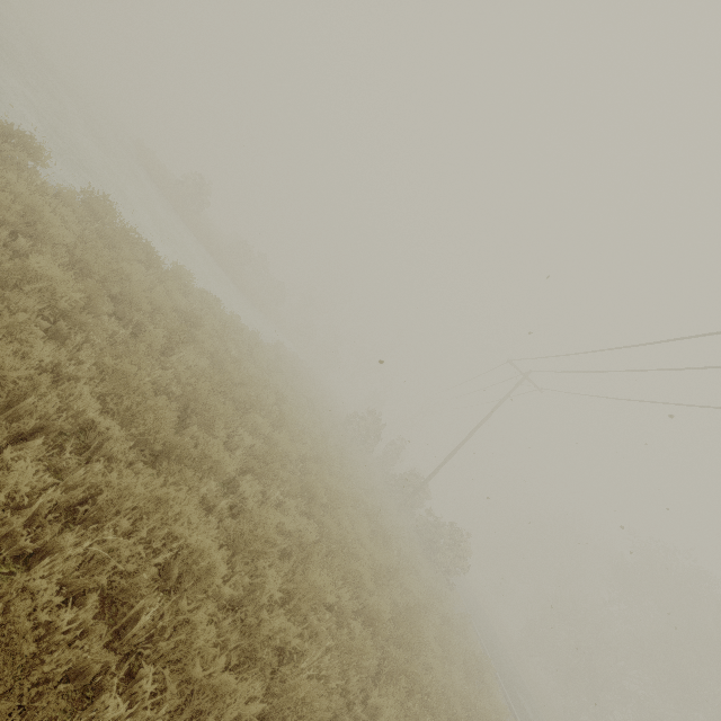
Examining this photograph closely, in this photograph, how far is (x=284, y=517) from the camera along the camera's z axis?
6.34 meters

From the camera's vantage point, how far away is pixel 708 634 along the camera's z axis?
24.9m

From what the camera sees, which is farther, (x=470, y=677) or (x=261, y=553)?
(x=470, y=677)

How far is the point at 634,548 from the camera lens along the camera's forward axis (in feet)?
105

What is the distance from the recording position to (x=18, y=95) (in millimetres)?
10359

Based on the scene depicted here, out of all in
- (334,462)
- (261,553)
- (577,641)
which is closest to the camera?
(261,553)

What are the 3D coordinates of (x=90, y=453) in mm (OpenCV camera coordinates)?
(-2962, 1020, 3957)

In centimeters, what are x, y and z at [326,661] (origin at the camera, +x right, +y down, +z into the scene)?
(-45, 394, 471)

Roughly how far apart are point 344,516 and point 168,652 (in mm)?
6469

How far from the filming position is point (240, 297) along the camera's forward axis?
24922mm

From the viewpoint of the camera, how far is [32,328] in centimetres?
400

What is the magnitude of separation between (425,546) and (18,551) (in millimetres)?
19607

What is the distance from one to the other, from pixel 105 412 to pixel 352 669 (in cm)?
476

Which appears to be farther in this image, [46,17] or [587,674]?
[46,17]

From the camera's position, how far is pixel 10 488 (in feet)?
8.69

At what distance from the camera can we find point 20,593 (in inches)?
92.9

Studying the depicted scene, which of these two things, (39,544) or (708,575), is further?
(708,575)

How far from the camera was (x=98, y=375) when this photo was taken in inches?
173

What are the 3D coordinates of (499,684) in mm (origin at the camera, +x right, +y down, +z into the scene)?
(5958, 13870, 15438)

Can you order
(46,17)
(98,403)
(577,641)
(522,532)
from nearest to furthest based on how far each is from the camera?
1. (98,403)
2. (577,641)
3. (46,17)
4. (522,532)

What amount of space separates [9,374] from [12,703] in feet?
7.67
